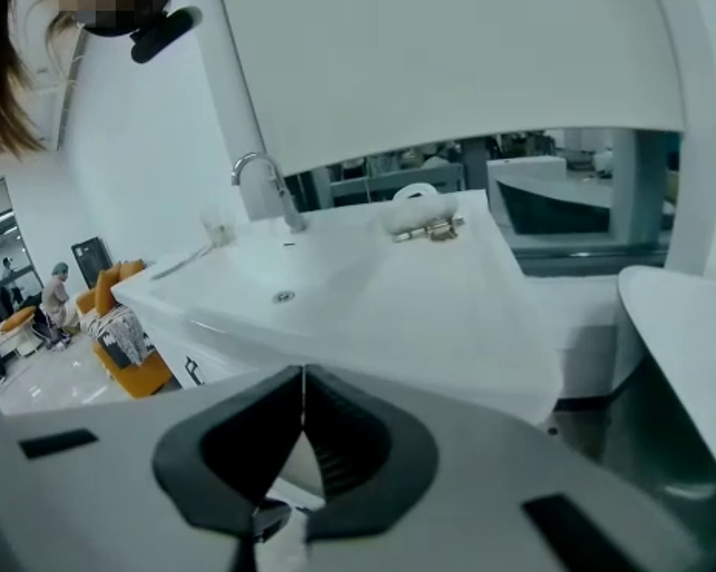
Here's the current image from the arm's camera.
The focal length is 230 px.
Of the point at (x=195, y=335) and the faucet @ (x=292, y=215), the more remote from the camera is the faucet @ (x=292, y=215).
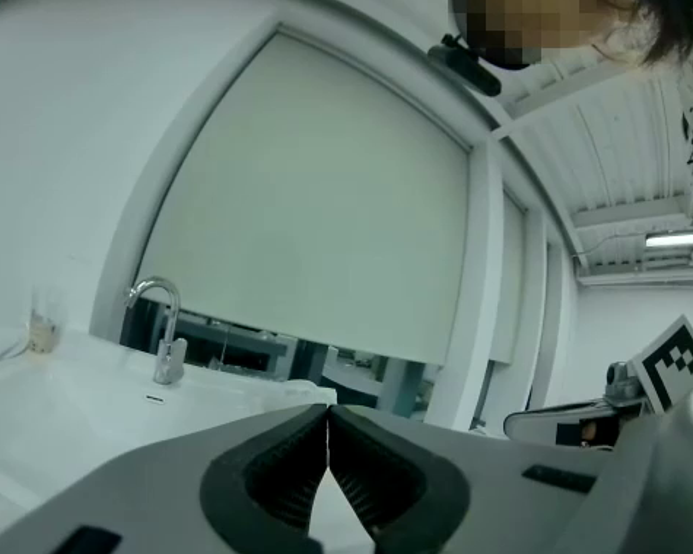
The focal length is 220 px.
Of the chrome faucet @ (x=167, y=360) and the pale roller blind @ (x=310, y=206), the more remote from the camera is the pale roller blind.
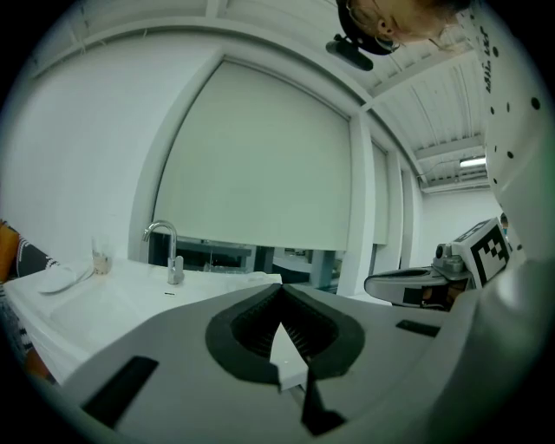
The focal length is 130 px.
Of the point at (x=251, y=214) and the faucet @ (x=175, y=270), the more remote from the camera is the point at (x=251, y=214).
